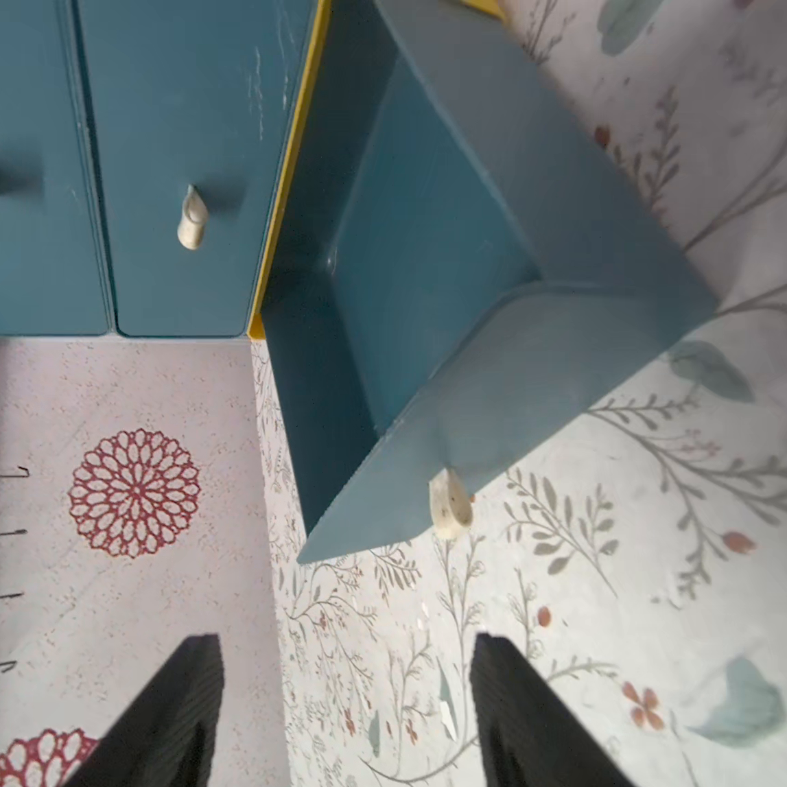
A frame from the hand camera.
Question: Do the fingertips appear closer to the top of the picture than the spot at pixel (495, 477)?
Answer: no

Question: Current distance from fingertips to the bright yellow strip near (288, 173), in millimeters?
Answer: approx. 183 millimeters

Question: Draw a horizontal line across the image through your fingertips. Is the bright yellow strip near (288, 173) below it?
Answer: no

